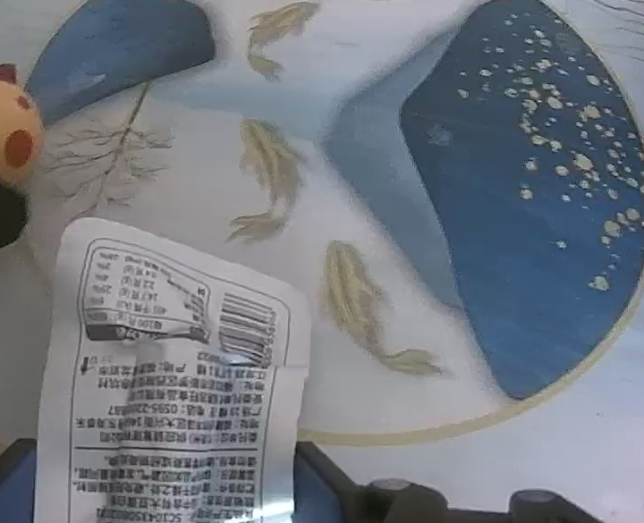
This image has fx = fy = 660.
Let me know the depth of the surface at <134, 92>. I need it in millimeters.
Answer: ~240 millimeters
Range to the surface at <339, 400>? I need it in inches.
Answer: ~7.4 inches
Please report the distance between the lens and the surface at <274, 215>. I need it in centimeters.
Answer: ~21.6 centimeters
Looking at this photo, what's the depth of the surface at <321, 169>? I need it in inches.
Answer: ~8.9 inches
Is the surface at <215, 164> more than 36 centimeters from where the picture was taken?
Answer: no
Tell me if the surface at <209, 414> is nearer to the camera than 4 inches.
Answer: no
